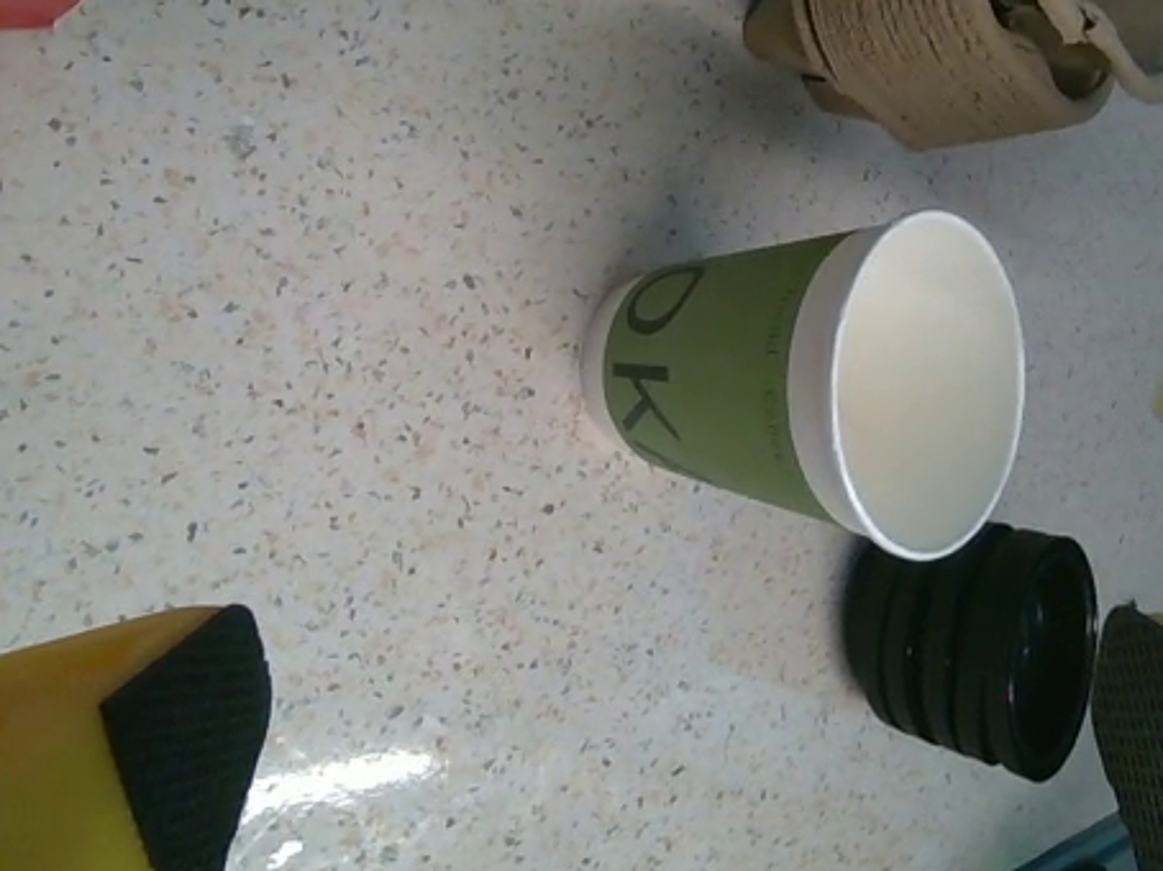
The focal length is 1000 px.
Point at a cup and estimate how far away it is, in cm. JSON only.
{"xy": [833, 380], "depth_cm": 22.4}
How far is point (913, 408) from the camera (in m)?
0.295
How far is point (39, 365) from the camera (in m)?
0.214
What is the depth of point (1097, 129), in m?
0.564
